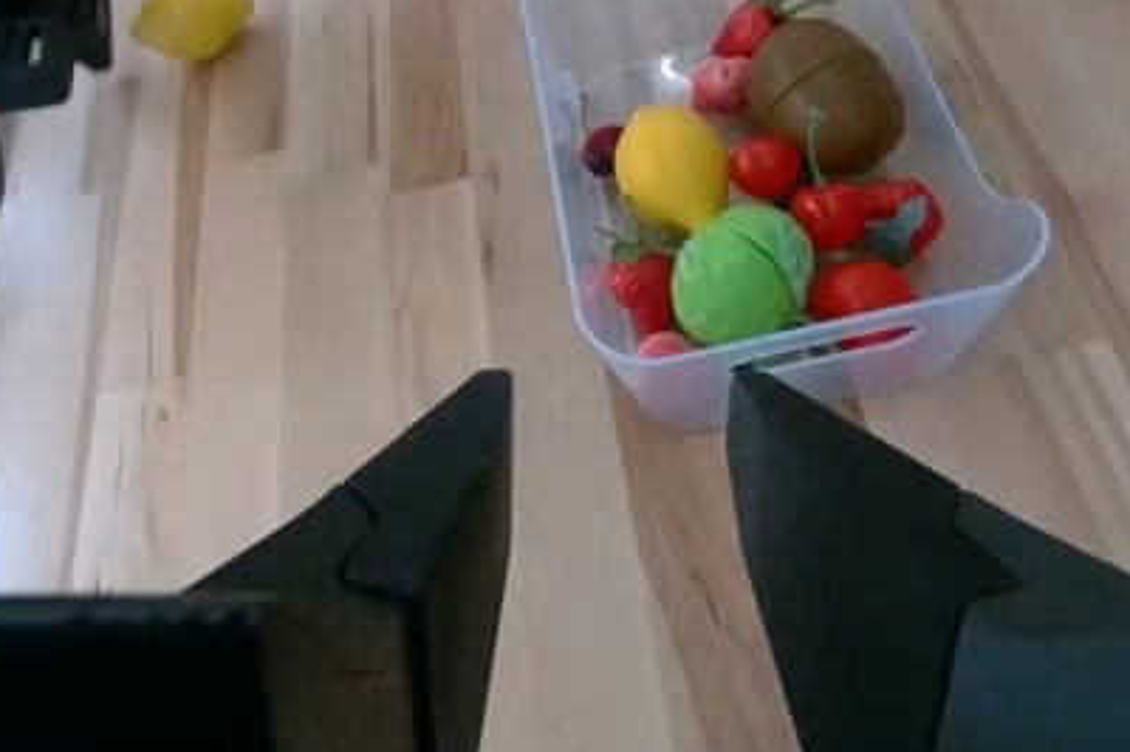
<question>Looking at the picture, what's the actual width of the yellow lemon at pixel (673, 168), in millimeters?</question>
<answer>Something like 43 mm.</answer>
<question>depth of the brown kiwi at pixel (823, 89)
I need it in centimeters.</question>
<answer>Maybe 33.1 cm.</answer>
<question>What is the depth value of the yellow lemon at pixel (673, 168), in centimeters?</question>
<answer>It's roughly 34.3 cm from the lens.</answer>
